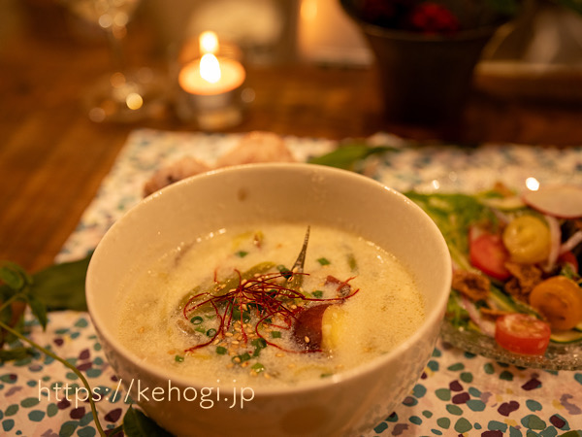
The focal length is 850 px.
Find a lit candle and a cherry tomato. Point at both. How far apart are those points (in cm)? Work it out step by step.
Lit candle: pixel (211, 86), depth ≈ 53.8 cm
Cherry tomato: pixel (522, 334), depth ≈ 32.6 cm
Offset across the image ≈ 18.9 cm
Depth offset = 53.8 − 32.6 = 21.2 cm
Distance = √(offset across the image² + depth offset²) = √(18.9² + 21.2²) = 28.4 cm
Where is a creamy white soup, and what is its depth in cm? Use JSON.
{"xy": [270, 305], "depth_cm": 31.1}
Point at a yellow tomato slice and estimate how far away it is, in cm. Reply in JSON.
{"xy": [527, 240], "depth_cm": 36.7}
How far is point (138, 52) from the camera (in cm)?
65.4
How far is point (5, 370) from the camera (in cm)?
34.3
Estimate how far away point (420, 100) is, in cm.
50.1
